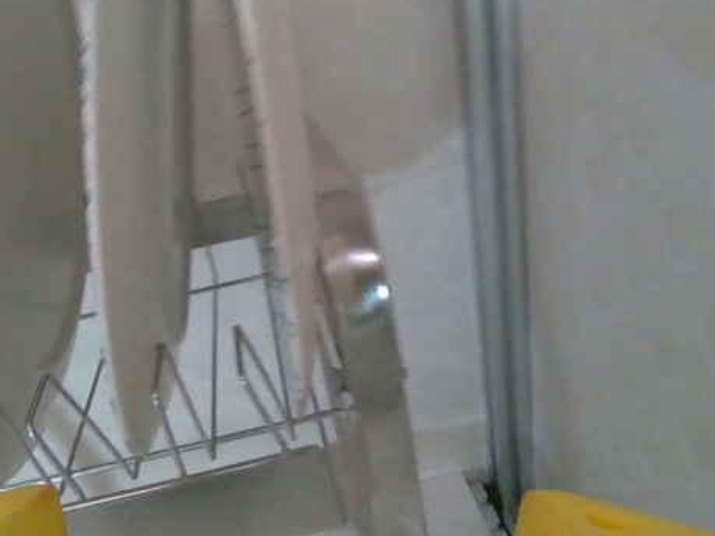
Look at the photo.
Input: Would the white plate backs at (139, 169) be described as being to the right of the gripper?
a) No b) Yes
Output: a
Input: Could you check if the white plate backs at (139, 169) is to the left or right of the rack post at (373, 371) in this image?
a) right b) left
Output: b
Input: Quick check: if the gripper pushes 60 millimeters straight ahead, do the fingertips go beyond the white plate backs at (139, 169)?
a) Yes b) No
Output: b
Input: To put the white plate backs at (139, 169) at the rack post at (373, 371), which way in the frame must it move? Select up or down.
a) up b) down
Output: b
